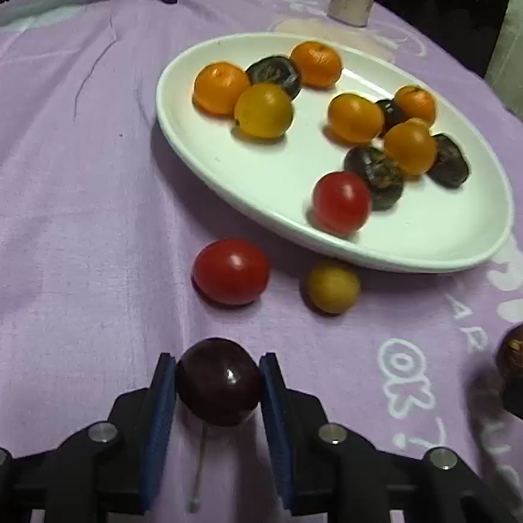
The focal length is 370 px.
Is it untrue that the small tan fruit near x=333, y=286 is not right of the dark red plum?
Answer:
yes
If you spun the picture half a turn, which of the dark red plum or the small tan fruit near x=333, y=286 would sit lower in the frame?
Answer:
the small tan fruit
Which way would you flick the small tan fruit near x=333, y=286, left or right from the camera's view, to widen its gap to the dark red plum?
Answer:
right
